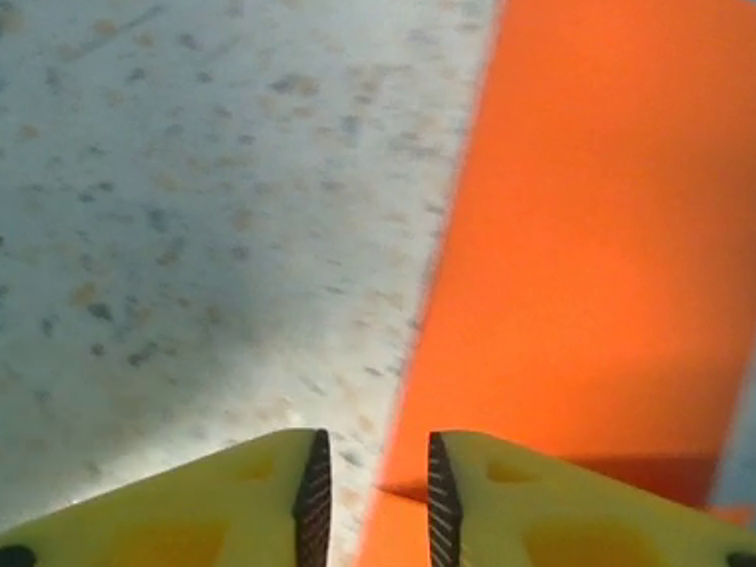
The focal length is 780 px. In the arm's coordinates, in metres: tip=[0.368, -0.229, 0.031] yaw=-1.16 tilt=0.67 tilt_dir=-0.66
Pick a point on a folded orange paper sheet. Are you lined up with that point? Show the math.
Folded orange paper sheet: pixel (627, 203)
Spot straight below the gripper: (295, 404)
Offset right in the picture ≈ 0.068 m
Offset up in the picture ≈ 0.022 m
Picture right, in the arm's axes = (cos(yaw), sin(yaw)) = (cos(-1.16), sin(-1.16)) = (0.399, -0.917)
Picture up, in the arm's axes = (-sin(yaw), cos(yaw)) = (0.917, 0.399)
Move = offset right · picture right + offset up · picture up = 0.068 · (0.399, -0.917) + 0.022 · (0.917, 0.399) = (0.047, -0.054) m
Goal = tip + move = (0.368, -0.229) + (0.047, -0.054) = (0.415, -0.283) m
Length of the move = √(0.047² + (-0.054)²) = 0.072 m
Lined up (within 0.02 m)? 0.072 ≥ 0.02, so no
